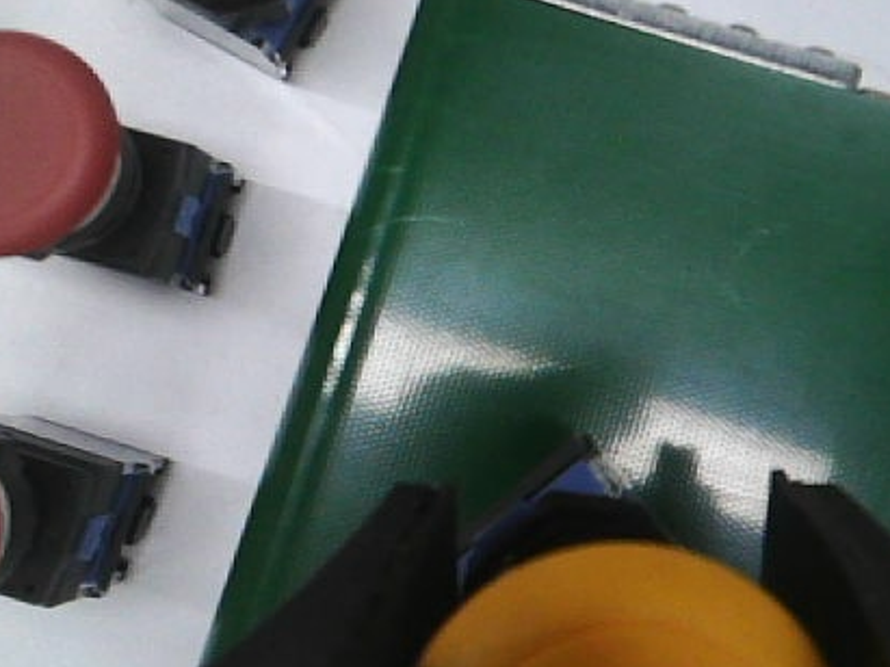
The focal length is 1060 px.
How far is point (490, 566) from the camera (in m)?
0.130
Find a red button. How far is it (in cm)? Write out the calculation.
Pixel: (14, 122)
Opposite edges: (16, 33), (16, 254)
Span in the image = 254 − 33 = 221 px
Real span ≈ 3.6 cm
Distance = focal length × real span ÷ span in the image = 1060 × 3.6 ÷ 221 = 17.3 cm
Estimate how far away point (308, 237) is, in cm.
24.9
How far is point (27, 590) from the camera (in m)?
0.201
